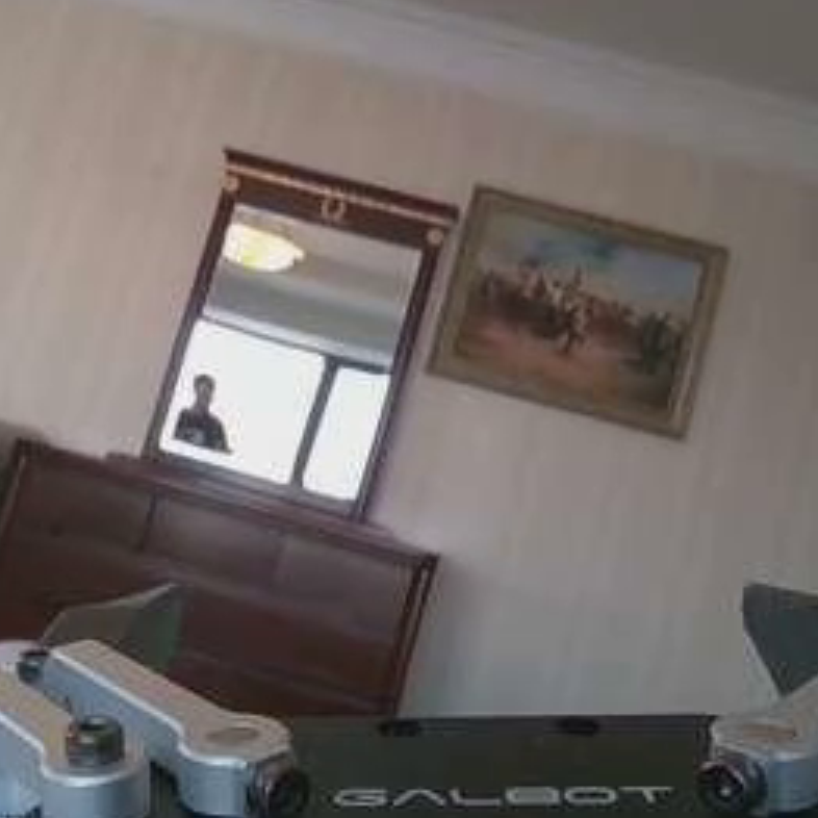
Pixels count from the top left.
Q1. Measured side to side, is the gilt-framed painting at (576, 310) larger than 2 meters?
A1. nope

